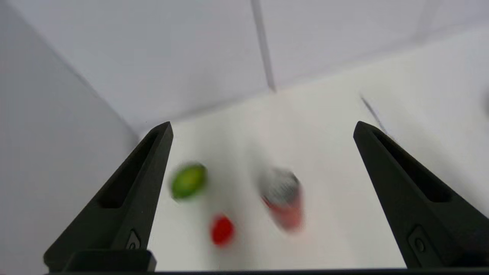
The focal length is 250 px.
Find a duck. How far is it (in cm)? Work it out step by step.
Location: (222, 230)
Edge pixels: (220, 247), (224, 215)
Span in the image = sqrt((224 - 220)**2 + (247 - 215)**2) = 32 px
Real span ~ 6.0 cm
Depth = focal length * real span / span in the image = 250 * 6.0 / 32 = 46.9 cm
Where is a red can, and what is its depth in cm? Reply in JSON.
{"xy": [285, 200], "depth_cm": 35.1}
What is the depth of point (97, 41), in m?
0.473
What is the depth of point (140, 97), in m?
0.599
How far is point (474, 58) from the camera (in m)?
0.576
